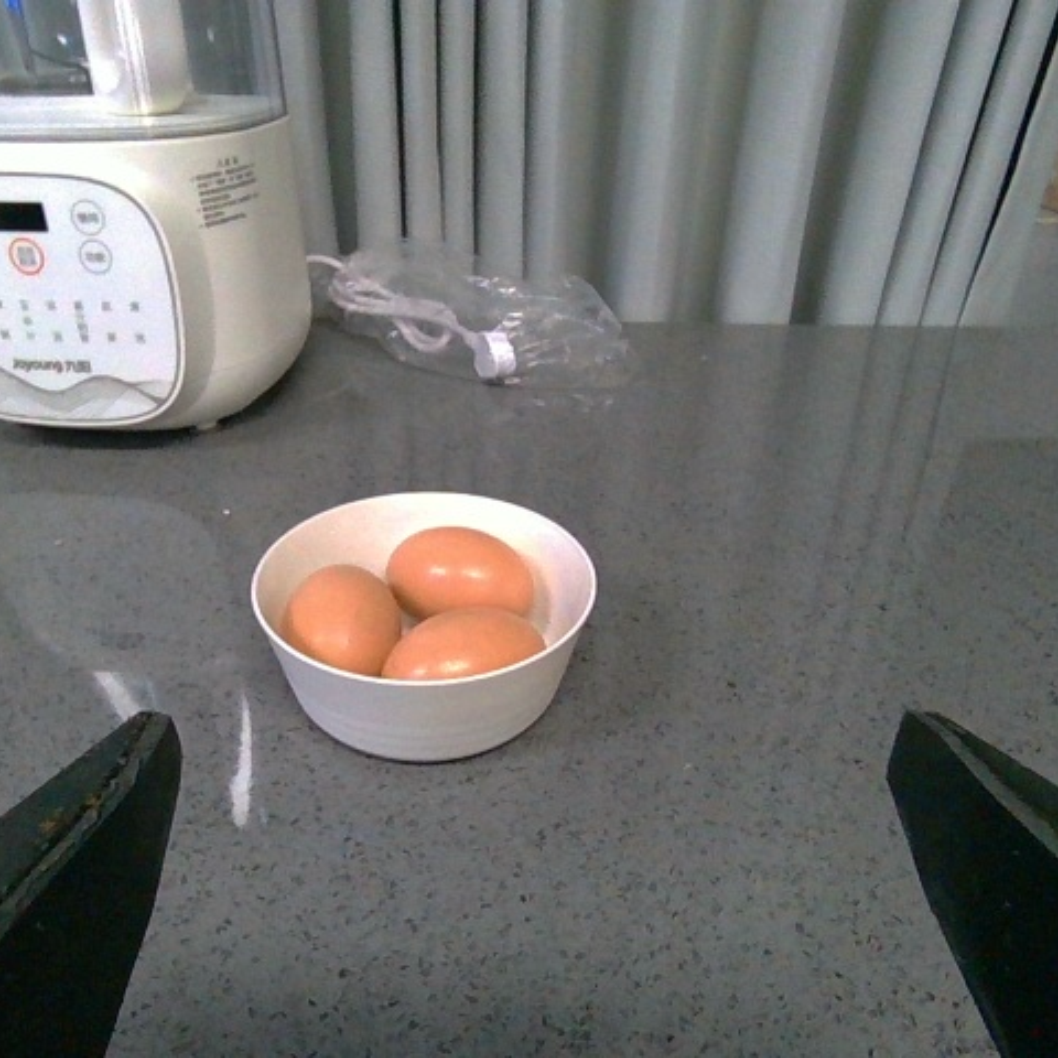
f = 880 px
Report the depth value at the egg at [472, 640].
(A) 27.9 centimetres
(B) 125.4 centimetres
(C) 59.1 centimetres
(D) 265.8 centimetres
(A) 27.9 centimetres
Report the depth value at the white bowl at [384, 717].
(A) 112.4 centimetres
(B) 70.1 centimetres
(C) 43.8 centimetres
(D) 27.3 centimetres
(D) 27.3 centimetres
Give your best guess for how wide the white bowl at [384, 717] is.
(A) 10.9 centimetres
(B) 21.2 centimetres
(A) 10.9 centimetres
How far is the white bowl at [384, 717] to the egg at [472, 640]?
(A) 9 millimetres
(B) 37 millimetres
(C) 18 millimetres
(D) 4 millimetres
(B) 37 millimetres
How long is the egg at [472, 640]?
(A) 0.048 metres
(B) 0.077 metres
(A) 0.048 metres
